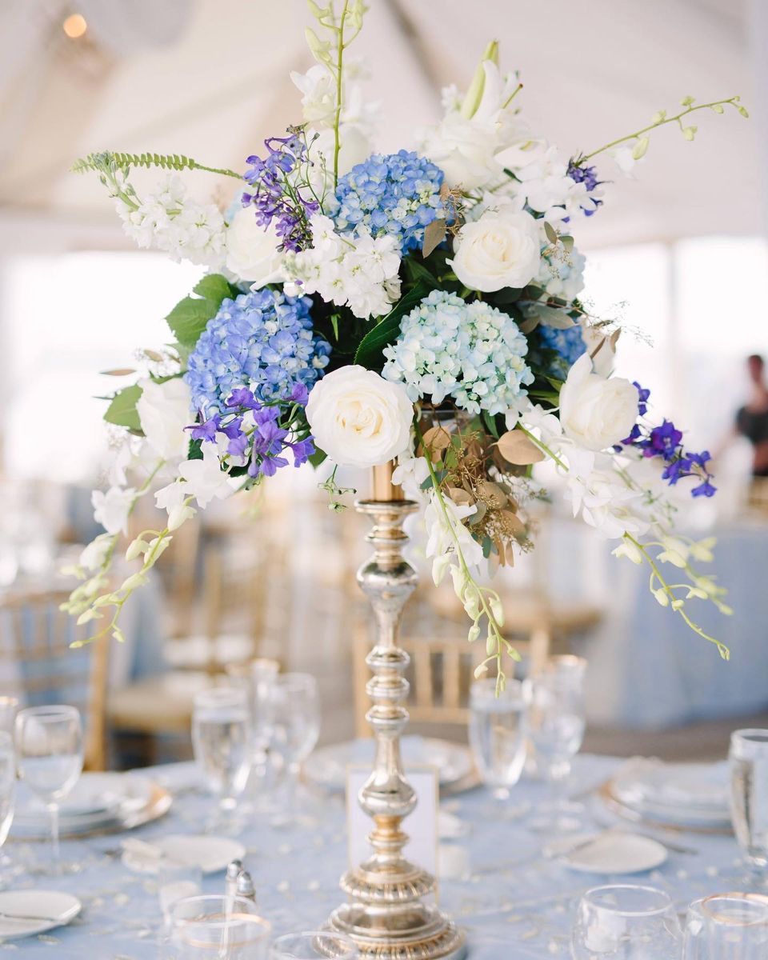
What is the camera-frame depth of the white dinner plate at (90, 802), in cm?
161.4
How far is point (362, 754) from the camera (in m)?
1.786
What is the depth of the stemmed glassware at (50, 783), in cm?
142.1
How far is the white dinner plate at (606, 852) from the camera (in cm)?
141.8
